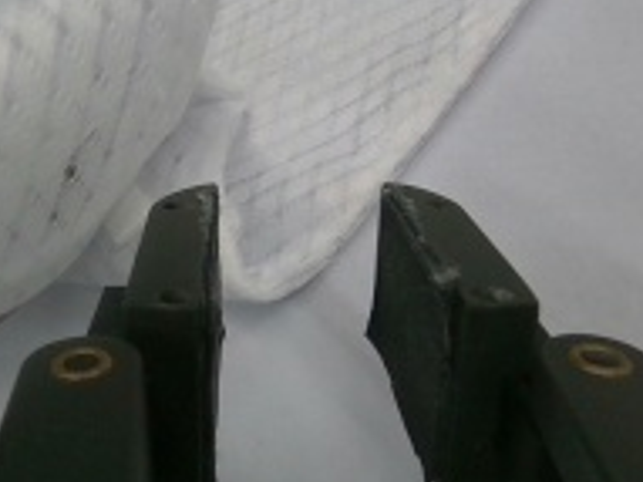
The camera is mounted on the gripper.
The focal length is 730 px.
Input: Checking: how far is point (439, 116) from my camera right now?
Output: The camera is 0.155 meters from point (439, 116).
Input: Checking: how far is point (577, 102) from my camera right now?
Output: The camera is 0.152 meters from point (577, 102).
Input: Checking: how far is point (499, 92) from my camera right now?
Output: The camera is 0.156 meters from point (499, 92).
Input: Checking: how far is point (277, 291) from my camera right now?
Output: The camera is 0.144 meters from point (277, 291).
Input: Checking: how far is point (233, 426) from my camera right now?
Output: The camera is 0.135 meters from point (233, 426).
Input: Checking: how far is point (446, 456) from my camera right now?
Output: The camera is 0.080 meters from point (446, 456).
